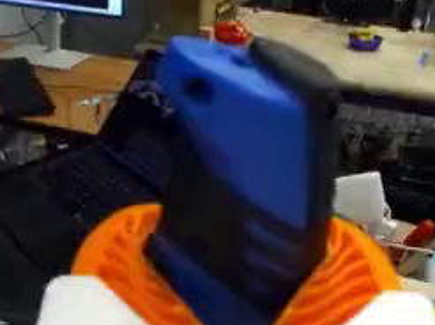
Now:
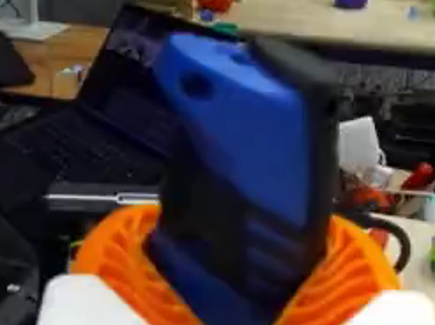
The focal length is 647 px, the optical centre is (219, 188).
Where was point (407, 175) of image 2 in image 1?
[410, 229]
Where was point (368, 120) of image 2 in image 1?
[375, 175]
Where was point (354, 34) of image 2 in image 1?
[366, 77]
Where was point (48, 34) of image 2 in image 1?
[69, 63]
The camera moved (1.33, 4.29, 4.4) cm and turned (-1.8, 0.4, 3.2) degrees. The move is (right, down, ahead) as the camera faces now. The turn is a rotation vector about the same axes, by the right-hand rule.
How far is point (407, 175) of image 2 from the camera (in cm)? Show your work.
In image 1: (410, 229)
Lens distortion: small
With the camera's turn undone = (410, 229) rotated by (1.8, -0.4, -3.2) degrees = (406, 198)
Parallax in y = 198 - 175 = 23 px
Pixels from centre = 198 - 188 = 10 px
Depth = (focal length · move down - pixels from centre · move ahead) / parallax = (647 · 4.29 - 10 · 4.4) / 23 = (2775.63 - 44) / 23 = 2731.63 / 23 = 118.8 cm
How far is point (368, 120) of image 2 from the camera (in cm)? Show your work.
In image 1: (375, 175)
Lens distortion: small
With the camera's turn undone = (375, 175) rotated by (1.8, -0.4, -3.2) degrees = (369, 146)
Parallax in y = 146 - 120 = 26 px
Pixels from centre = 146 - 188 = -42 px
Depth = (focal length · move down - pixels from centre · move ahead) / parallax = (647 · 4.29 - (-42) · 4.4) / 26 = (2775.63 - (-184.8)) / 26 = 2960.43 / 26 = 113.9 cm
